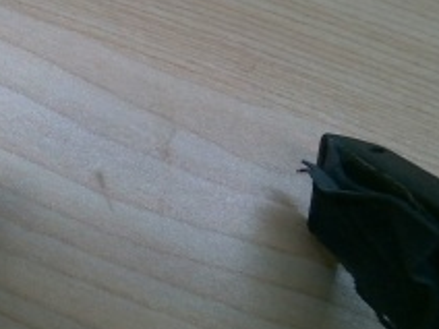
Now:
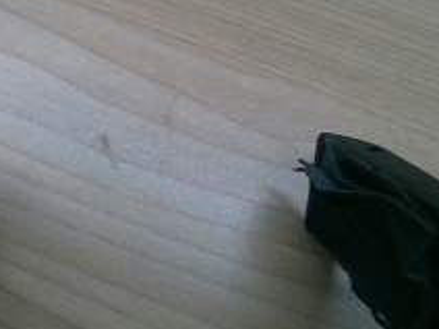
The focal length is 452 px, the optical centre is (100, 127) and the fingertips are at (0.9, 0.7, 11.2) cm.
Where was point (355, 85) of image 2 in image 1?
[360, 114]
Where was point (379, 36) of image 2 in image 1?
[385, 60]
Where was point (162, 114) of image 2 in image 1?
[160, 148]
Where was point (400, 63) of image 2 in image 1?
[408, 89]
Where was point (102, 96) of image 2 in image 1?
[97, 129]
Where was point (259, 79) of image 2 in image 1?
[261, 109]
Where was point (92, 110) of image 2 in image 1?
[87, 145]
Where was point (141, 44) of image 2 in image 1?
[138, 72]
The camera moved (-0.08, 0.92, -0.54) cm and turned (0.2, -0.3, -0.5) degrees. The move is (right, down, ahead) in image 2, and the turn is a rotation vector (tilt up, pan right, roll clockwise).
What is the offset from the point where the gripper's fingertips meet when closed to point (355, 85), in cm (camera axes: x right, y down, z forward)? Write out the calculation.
Same point in image 1: (360, 114)
Lens distortion: small
Corrected for the turn = (360, 114) rotated by (-0.2, 0.3, 0.5) degrees = (363, 118)
Disparity in y = 118 − 85 = 33 px
Pixels from centre = 118 − 127 = -9 px
Depth = (focal length × move down − pixels from centre × move ahead) / disparity = (452 × 0.92 − (-9) × (-0.54)) / 33 = (415.84 − 4.86) / 33 = 410.98 / 33 = 12.5 cm
Right of the camera = (x − centre x) × depth / focal length = (355 − 100) × 12.5 / 452 = 7.1 cm
Down from the camera = (y − centre y) × depth / focal length = (85 − 127) × 12.5 / 452 = -1.2 cm
Offset = (right, down, depth) − fingertips = (7.1, -1.2, 12.5) − (0.9, 0.7, 11.2) = (6.2, -1.9, 1.3) cm
Between the fingers? no
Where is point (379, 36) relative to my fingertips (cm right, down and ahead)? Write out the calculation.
Same point in image 1: (385, 60)
Lens distortion: small
Corrected for the turn = (385, 60) rotated by (-0.2, 0.3, 0.5) degrees = (389, 64)
Disparity in y = 64 − 36 = 28 px
Pixels from centre = 64 − 127 = -63 px
Depth = (focal length × move down − pixels from centre × move ahead) / disparity = (452 × 0.92 − (-63) × (-0.54)) / 28 = (415.84 − 34.02) / 28 = 381.82 / 28 = 13.6 cm
Right of the camera = (x − centre x) × depth / focal length = (379 − 100) × 13.6 / 452 = 8.4 cm
Down from the camera = (y − centre y) × depth / focal length = (36 − 127) × 13.6 / 452 = -2.7 cm
Offset = (right, down, depth) − fingertips = (8.4, -2.7, 13.6) − (0.9, 0.7, 11.2) = (7.5, -3.4, 2.4) cm
Between the fingers? no
